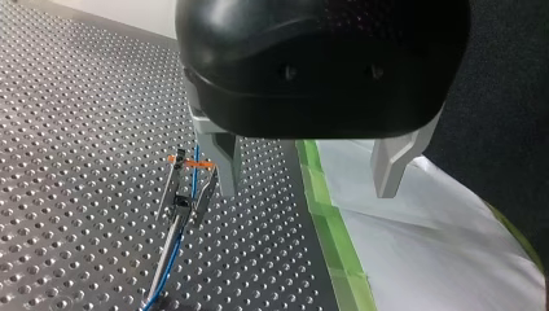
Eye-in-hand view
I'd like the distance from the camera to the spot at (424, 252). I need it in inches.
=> ~22.5 inches.
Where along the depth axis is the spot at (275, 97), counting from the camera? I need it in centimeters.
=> ~8.6 centimeters.
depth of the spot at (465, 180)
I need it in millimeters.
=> ~823 millimeters.
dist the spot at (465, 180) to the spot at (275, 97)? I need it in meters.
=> ~0.835 meters.
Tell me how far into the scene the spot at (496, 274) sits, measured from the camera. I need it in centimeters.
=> ~60.7 centimeters.
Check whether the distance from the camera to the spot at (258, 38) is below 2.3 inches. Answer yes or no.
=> No.
